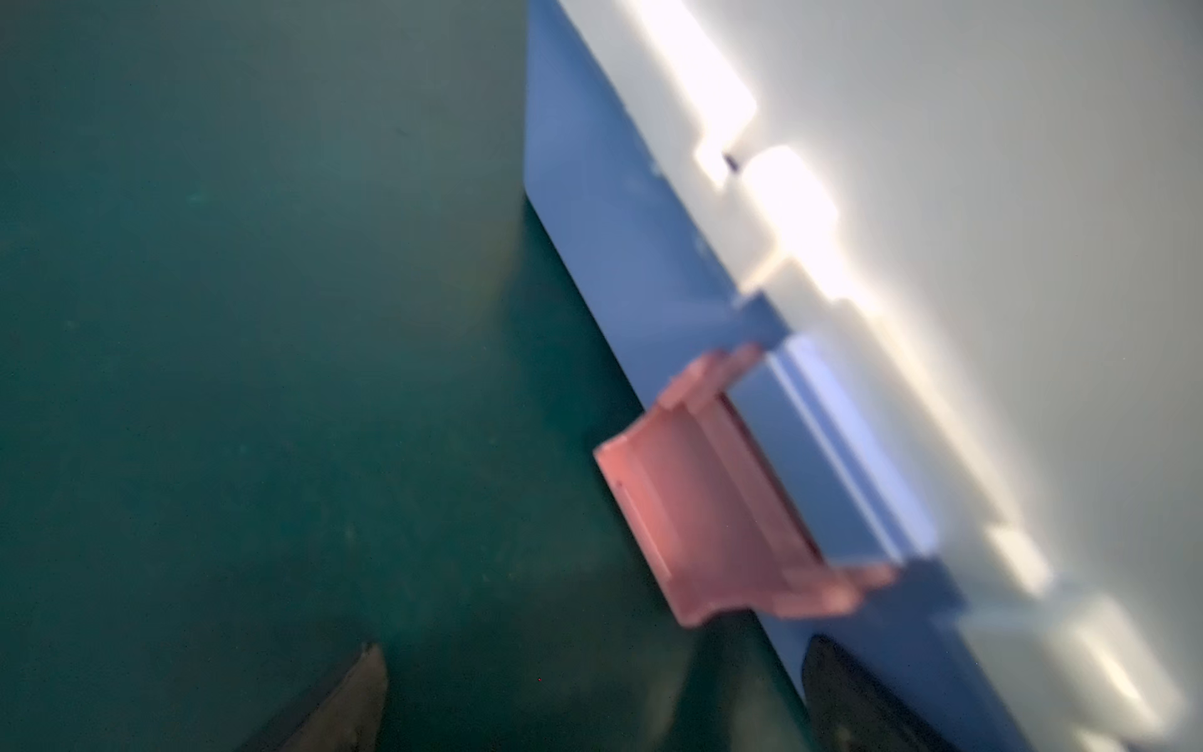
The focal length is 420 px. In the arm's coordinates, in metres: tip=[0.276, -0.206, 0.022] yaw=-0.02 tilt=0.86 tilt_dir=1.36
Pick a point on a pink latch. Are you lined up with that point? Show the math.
Pink latch: pixel (703, 521)
Spot straight below the gripper: (579, 637)
Error right in the image: about 0.023 m
Error up in the image: about 0.023 m
Image right, in the arm's axes = (cos(yaw), sin(yaw)) = (cos(-0.02), sin(-0.02)) = (1.000, -0.020)
Image up, in the arm's axes = (-sin(yaw), cos(yaw)) = (0.020, 1.000)
Move = error right * image right + error up * image up = 0.023 * (1.000, -0.020) + 0.023 * (0.020, 1.000) = (0.023, 0.023) m
Target = tip + move = (0.276, -0.206) + (0.023, 0.023) = (0.299, -0.183) m
Distance to move = sqrt(0.023^2 + 0.023^2) = 0.033 m
Lined up (within 0.02 m)? 0.033 >= 0.02, so no
